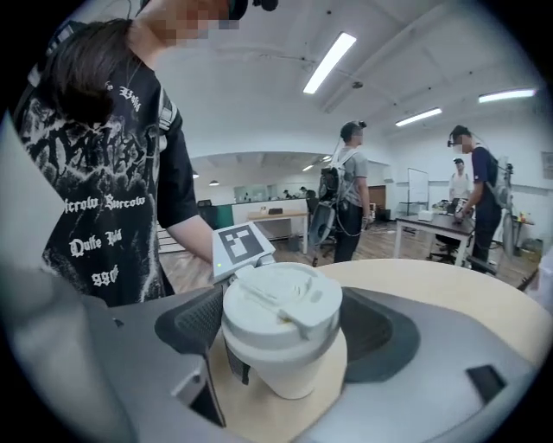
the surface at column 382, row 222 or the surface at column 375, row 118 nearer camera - The surface at column 375, row 118.
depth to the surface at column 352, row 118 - 3.06 m.
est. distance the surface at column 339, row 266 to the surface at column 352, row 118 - 4.73 m.
